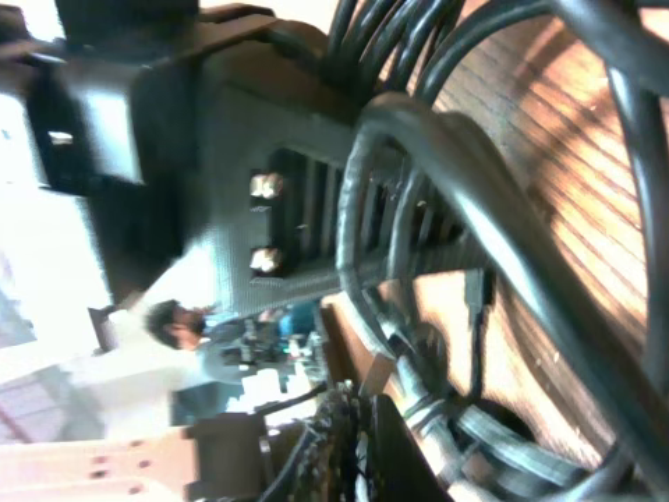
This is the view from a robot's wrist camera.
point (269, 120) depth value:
0.087 meters
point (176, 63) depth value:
0.079 meters
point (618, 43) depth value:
0.060 meters
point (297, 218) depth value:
0.105 meters
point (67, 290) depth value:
0.092 meters
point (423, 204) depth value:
0.110 meters
